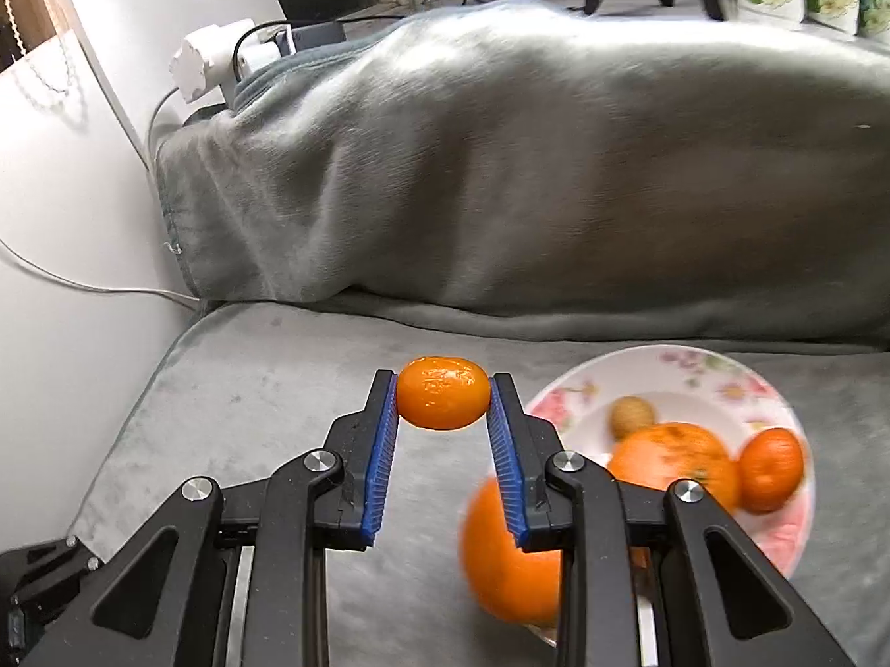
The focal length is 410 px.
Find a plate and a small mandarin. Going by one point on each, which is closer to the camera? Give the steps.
Plate: pixel (731, 380), depth ≈ 18.4 cm
Small mandarin: pixel (444, 401), depth ≈ 10.8 cm
Compare the depths: 10.8 < 18.4
Closer: small mandarin
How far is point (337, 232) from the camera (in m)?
0.27
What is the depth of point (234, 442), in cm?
29.1
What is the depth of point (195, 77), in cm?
26.2
